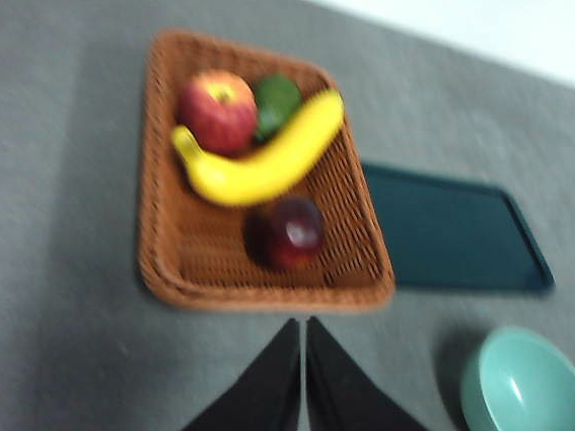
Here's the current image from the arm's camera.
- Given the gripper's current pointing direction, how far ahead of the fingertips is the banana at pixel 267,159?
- Close to 0.293 m.
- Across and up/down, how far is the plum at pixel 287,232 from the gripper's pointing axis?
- Move 0.014 m to the left and 0.061 m down.
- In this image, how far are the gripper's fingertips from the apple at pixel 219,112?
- The apple at pixel 219,112 is 0.294 m away.
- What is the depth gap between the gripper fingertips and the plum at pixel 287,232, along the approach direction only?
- 0.222 m from the fingertips.
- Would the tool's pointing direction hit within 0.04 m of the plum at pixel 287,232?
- no
